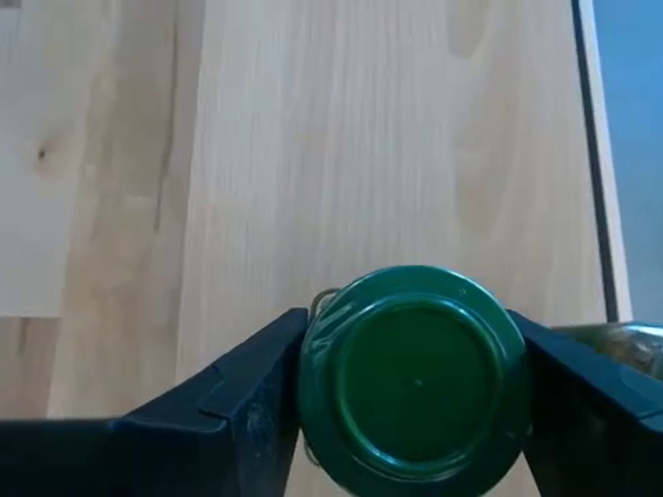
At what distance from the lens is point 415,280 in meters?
0.08

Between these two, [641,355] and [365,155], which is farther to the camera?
[365,155]

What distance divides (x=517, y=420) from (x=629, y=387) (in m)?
0.02

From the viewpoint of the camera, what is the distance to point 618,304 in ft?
0.73

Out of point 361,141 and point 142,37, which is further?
point 142,37

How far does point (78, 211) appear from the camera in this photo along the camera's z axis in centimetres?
25.1

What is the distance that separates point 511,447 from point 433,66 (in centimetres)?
19.6

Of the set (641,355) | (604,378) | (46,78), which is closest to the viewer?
(604,378)

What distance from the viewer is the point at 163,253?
0.811ft

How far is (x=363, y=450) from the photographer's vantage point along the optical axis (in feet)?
0.26

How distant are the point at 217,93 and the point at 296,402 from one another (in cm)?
17.4

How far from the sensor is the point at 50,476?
0.122ft

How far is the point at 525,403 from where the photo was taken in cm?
8.0

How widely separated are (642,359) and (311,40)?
0.20 m

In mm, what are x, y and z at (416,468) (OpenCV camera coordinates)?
(15, 39, 77)

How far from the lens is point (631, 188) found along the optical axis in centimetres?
95.9

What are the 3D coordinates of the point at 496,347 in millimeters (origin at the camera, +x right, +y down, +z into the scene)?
(30, 18, 80)
